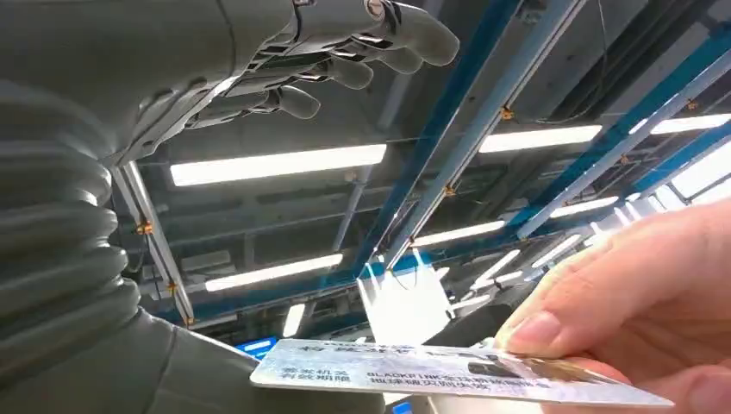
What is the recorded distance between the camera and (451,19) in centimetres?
232.2

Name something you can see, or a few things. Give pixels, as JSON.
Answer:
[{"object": "card", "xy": [448, 372]}]
